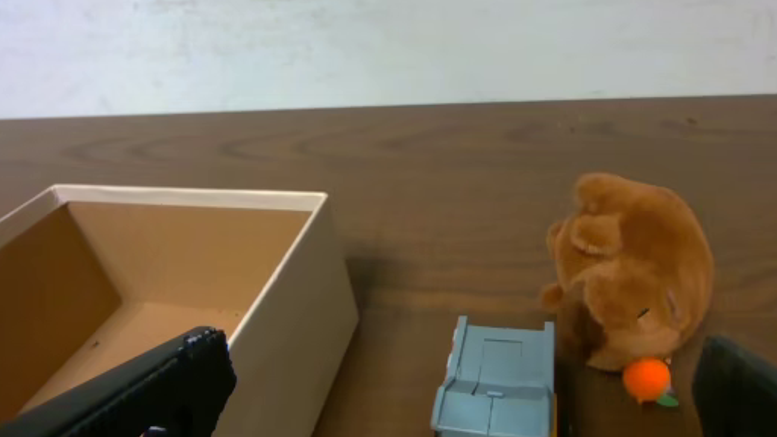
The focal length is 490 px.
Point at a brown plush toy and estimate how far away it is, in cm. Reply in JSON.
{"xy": [627, 298], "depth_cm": 24.5}
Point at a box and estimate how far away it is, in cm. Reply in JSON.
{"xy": [117, 266], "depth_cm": 33.0}
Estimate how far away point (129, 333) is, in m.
0.330
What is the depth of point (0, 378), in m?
0.271
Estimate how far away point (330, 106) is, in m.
0.620
